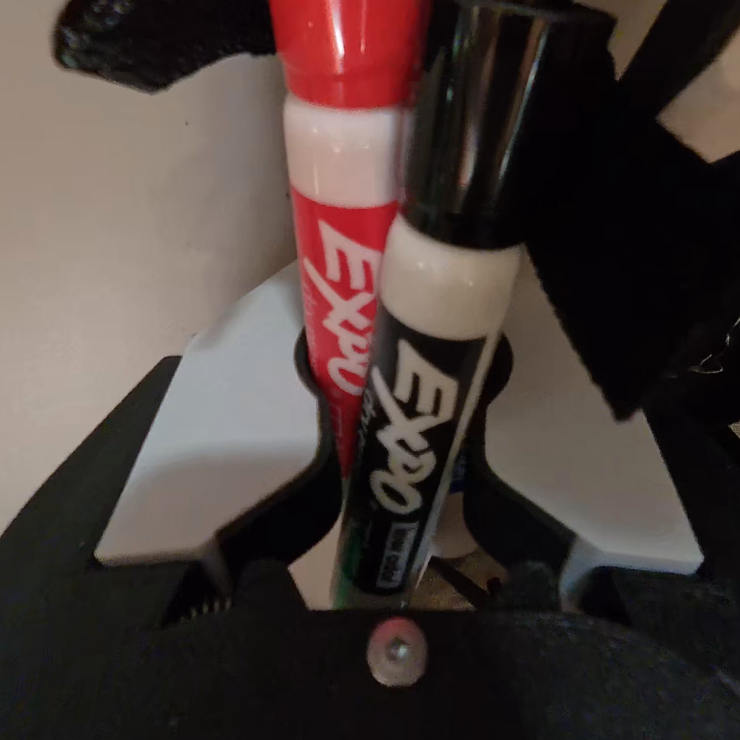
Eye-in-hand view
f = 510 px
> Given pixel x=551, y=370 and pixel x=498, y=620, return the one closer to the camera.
pixel x=498, y=620
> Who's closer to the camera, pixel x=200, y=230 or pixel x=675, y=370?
pixel x=200, y=230
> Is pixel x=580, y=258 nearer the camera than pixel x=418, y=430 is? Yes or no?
yes
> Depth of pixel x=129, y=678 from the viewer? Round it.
5 centimeters
